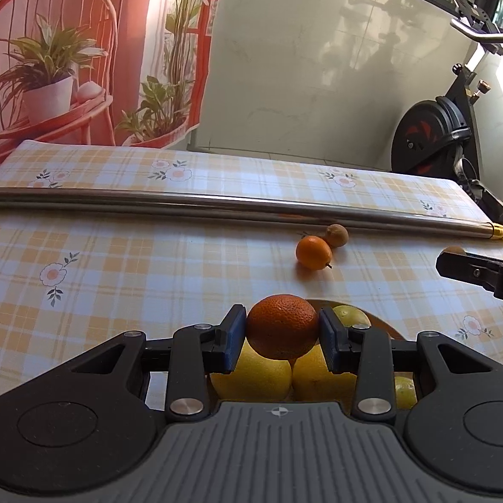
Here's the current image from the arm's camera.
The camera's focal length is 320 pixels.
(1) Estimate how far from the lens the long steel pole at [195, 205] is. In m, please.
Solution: around 0.357 m
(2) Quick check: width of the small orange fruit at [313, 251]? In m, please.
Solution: around 0.039 m
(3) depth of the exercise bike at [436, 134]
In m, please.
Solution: around 1.165 m
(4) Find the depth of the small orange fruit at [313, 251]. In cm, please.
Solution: around 33.5 cm
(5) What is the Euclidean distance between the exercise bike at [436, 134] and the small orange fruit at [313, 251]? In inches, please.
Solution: around 44.2 in
